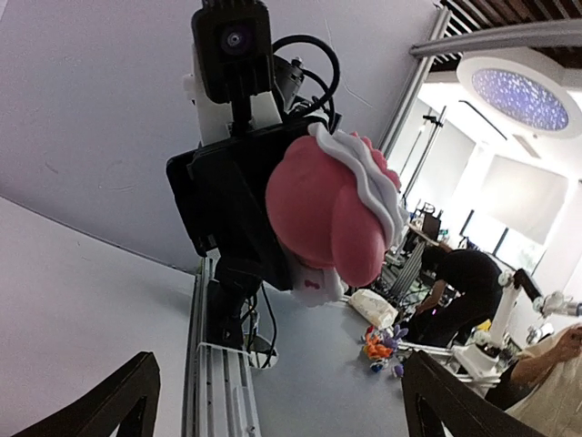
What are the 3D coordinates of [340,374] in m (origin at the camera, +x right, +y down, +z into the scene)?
(0.122, 0.338, 0.585)

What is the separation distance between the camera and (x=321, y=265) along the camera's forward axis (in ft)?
0.320

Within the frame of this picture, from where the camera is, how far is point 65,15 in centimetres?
50.1

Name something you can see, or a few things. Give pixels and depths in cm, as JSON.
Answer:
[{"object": "toy", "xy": [332, 209], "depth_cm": 8.3}]

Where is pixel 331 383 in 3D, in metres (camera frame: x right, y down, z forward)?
(0.097, 0.336, 0.547)

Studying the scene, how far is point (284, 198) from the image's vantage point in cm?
8.9

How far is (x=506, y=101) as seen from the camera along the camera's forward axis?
2551mm

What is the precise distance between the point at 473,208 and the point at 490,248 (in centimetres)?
82.8

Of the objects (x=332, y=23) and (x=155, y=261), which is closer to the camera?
(x=332, y=23)

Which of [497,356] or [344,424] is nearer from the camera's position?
[344,424]

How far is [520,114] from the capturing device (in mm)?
2600

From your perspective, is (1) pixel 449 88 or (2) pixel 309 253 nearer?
(2) pixel 309 253

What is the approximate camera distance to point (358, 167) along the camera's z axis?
0.264ft

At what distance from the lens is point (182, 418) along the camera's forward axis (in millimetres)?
352

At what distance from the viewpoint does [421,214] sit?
3.238 meters

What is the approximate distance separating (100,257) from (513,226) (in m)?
5.584

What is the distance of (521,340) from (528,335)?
2.459 feet

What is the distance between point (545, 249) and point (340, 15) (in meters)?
5.016
